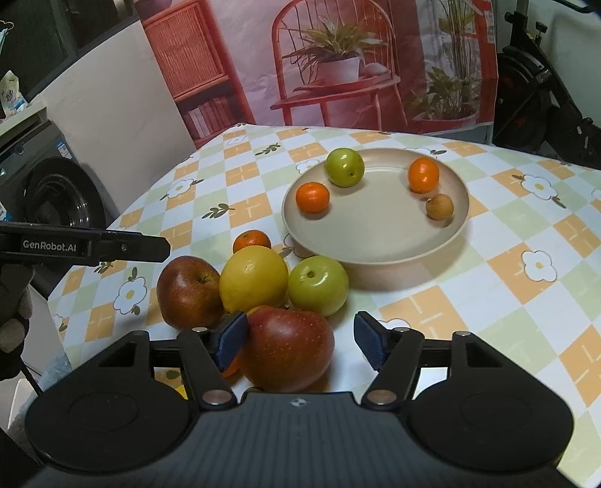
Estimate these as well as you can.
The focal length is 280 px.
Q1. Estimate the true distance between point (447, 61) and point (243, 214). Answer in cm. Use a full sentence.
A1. In the real scene, point (447, 61) and point (243, 214) are separated by 99.5 centimetres, point to point.

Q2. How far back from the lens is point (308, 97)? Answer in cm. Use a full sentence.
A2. Measured from the camera, point (308, 97) is 81.7 centimetres away.

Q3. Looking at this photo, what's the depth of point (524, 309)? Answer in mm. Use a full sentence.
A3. Point (524, 309) has a depth from the camera of 168 millimetres.

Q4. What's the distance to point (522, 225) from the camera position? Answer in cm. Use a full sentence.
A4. Looking through the camera, point (522, 225) is about 22.5 centimetres away.

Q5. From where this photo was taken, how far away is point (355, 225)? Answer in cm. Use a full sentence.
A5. From the lens, point (355, 225) is about 28.3 centimetres away.

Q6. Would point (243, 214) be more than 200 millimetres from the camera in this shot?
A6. yep

